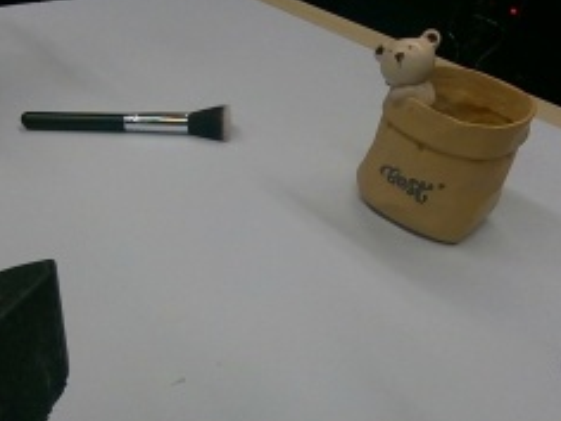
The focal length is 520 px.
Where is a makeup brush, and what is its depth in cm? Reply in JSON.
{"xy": [203, 122], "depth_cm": 37.0}
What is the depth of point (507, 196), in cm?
34.3
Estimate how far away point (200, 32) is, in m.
0.542
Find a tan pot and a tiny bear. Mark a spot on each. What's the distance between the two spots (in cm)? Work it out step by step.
Tan pot: pixel (433, 170), depth: about 27.3 cm
Tiny bear: pixel (405, 55), depth: about 25.8 cm
Gap across the image: about 5.8 cm
Depth gap = 27.3 - 25.8 = 1.5 cm
Total distance = sqrt(gap across the image^2 + depth gap^2) = sqrt(5.8^2 + 1.5^2) = 6.0 cm
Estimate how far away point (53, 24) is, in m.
0.533
